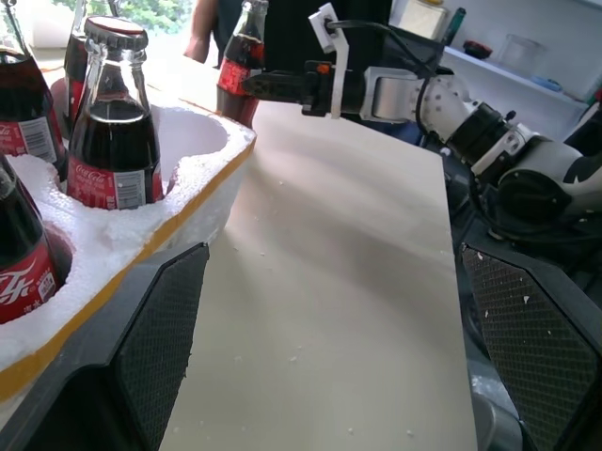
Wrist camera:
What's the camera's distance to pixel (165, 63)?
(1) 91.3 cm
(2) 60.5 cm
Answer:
(2) 60.5 cm
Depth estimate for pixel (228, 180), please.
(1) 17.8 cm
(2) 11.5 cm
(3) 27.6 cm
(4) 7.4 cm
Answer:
(3) 27.6 cm
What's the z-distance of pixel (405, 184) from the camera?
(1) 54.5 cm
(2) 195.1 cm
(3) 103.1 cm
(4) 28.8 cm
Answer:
(1) 54.5 cm
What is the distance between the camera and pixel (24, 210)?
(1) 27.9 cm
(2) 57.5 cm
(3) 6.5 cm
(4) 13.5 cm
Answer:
(4) 13.5 cm
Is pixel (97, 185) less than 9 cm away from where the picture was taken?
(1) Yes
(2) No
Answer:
(2) No
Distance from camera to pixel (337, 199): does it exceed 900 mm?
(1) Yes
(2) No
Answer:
(2) No
